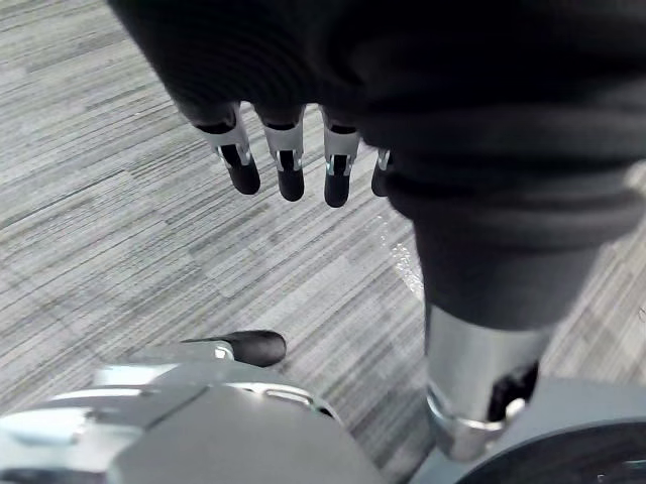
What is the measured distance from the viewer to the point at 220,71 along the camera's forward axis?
6.2 centimetres

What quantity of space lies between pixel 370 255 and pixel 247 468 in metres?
0.532

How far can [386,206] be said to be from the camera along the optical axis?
27.70 inches

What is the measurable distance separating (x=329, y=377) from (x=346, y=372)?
0.035 metres

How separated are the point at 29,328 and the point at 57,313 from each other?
0.133 feet

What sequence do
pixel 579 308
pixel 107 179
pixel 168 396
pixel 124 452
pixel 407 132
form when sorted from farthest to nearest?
pixel 579 308 → pixel 107 179 → pixel 168 396 → pixel 124 452 → pixel 407 132

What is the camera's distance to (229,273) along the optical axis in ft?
1.866

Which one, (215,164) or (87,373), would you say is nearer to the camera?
(87,373)

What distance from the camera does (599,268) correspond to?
0.844 metres

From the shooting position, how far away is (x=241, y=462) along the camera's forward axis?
0.508 feet

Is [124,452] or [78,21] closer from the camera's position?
[124,452]

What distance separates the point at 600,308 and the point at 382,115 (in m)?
1.050

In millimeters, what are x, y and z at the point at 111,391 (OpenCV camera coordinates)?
(-137, 87, 191)

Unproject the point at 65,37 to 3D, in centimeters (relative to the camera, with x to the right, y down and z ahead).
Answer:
(-53.4, -43.0, 60.5)

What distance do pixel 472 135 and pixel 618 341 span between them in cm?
108.1

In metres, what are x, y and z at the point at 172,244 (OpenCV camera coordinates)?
(-0.288, -0.013, 0.555)

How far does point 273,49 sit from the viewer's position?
0.172 ft

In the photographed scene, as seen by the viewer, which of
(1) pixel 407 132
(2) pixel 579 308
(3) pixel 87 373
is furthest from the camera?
(2) pixel 579 308

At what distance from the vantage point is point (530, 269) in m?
0.053

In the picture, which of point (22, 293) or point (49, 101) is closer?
point (22, 293)

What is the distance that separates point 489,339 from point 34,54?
35.15 inches

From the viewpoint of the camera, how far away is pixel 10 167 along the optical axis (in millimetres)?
524

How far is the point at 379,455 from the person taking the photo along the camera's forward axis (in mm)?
561
